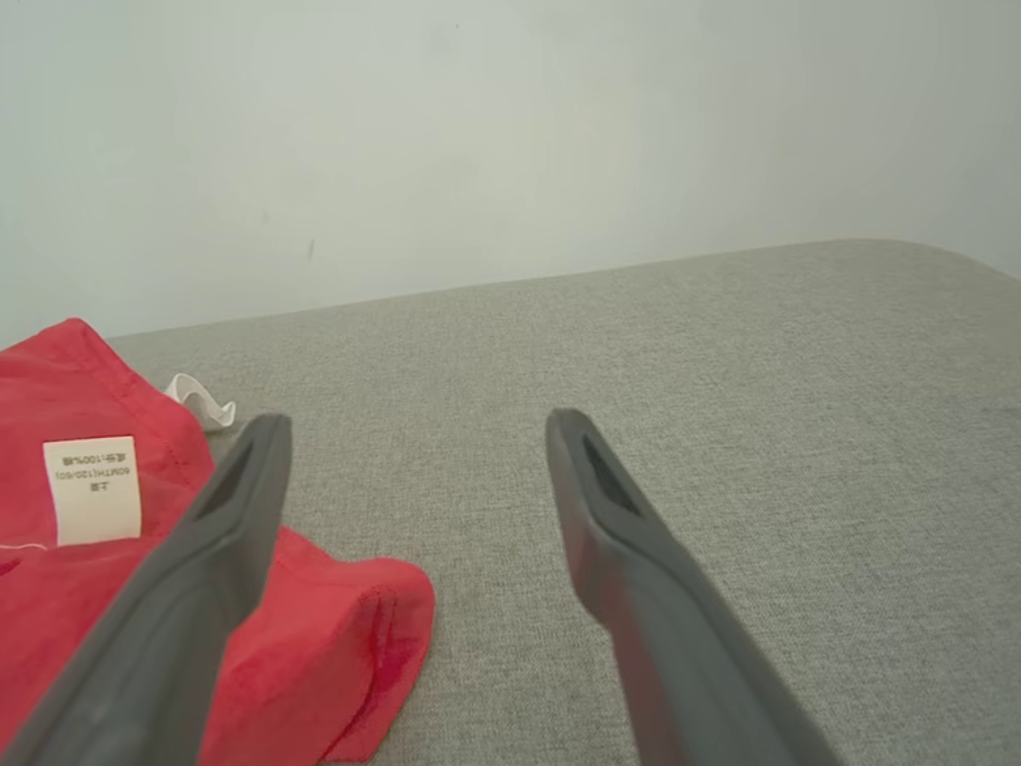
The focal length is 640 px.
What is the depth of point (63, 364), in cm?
27.3
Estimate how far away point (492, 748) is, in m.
0.17
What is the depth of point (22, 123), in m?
0.55
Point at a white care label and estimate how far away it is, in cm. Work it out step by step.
Location: (89, 464)
Endpoints: (88, 439), (98, 541)
Apparent size = √((98 - 88)² + (541 - 439)²) = 102 px
Real size ≈ 3.2 cm
Distance from the camera = focal length × real size / apparent size = 640 × 3.2 / 102 = 20.1 cm
